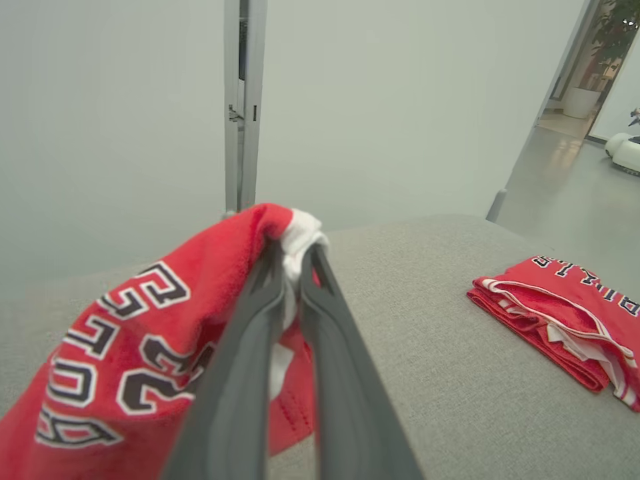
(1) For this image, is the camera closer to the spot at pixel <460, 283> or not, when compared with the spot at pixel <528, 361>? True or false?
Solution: False
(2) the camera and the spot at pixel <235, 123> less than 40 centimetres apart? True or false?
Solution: False
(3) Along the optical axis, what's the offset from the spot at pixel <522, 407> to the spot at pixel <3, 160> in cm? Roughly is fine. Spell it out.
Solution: Eighteen centimetres
